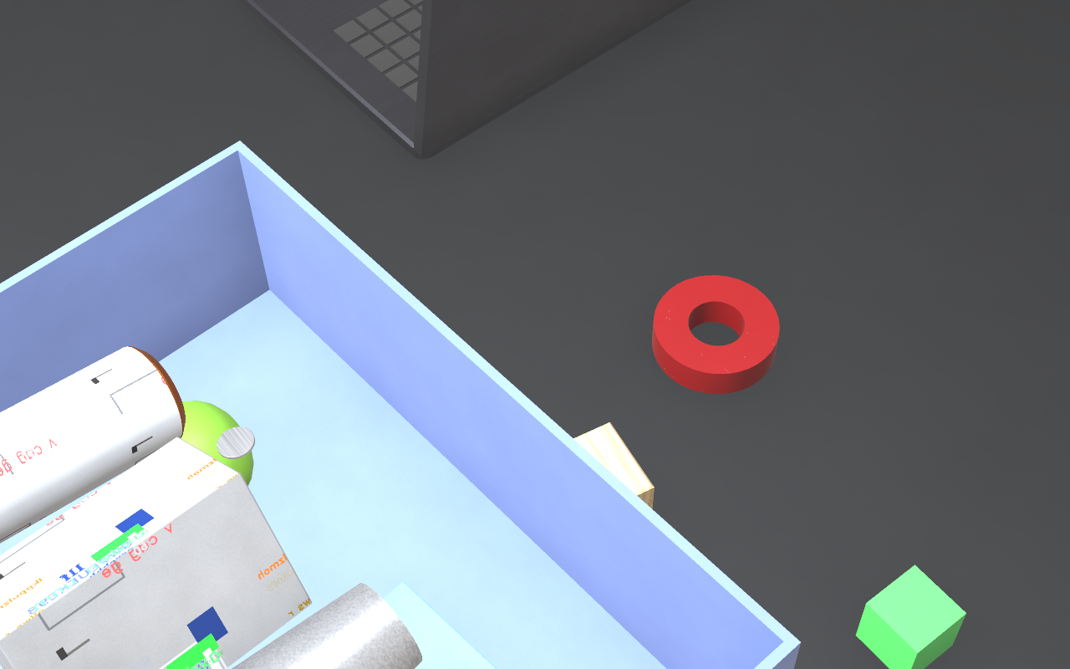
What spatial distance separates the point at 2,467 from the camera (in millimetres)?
708

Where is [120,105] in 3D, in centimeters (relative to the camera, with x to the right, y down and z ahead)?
(-27.1, -15.0, 103.0)

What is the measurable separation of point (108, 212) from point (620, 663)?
0.433 metres

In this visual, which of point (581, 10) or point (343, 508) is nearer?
point (343, 508)

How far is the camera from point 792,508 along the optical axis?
837mm

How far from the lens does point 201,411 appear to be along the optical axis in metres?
0.803

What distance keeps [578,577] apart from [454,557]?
6.6cm

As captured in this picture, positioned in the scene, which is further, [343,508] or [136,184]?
[136,184]

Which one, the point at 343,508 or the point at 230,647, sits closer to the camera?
the point at 230,647

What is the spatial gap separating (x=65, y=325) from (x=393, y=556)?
0.690 feet

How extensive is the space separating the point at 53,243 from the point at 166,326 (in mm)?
124

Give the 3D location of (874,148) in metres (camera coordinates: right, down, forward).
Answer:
(0.216, -0.118, 0.998)

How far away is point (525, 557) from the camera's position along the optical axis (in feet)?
2.679

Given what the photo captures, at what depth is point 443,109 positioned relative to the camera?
3.153ft

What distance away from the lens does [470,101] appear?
38.43 inches

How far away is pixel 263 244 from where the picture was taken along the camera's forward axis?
89.1 centimetres

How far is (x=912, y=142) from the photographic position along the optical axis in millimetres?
1001

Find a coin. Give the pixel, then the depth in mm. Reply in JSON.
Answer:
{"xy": [236, 442], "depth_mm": 791}
